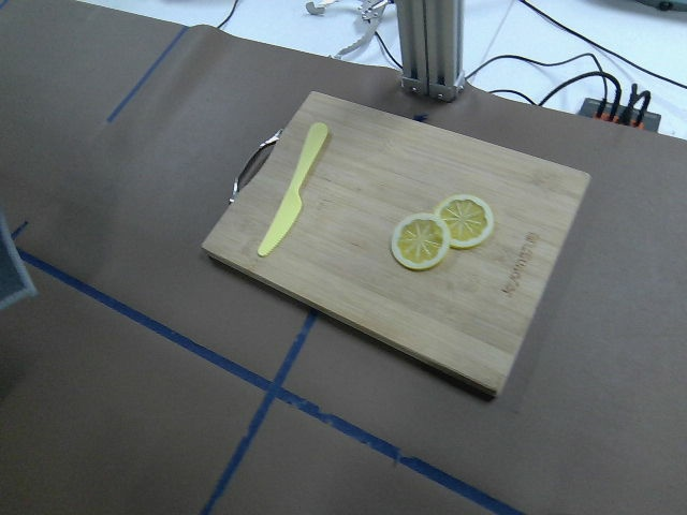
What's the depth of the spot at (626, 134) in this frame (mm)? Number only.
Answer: 514
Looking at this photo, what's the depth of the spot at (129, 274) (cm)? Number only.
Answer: 55.1
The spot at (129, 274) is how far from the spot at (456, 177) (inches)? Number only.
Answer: 14.6
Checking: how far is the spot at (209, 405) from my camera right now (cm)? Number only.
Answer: 46.5
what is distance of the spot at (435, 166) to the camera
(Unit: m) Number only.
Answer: 0.523
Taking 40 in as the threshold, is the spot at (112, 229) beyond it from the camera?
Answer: no
